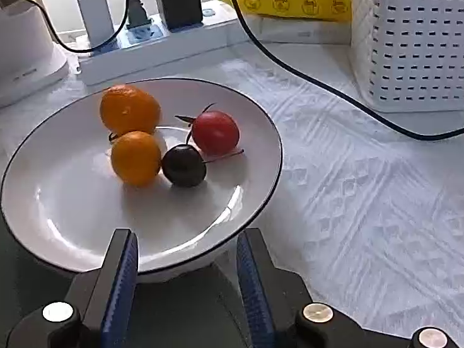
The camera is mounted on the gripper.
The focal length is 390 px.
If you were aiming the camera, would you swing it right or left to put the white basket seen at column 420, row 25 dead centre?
Right.

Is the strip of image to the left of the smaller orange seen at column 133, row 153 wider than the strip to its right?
No.

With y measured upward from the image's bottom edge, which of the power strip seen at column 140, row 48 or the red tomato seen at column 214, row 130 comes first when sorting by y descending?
The power strip.

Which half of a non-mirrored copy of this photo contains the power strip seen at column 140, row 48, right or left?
Left.

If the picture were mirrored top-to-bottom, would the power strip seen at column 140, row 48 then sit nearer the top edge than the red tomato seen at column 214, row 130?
No.

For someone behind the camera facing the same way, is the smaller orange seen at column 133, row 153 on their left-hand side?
Yes.

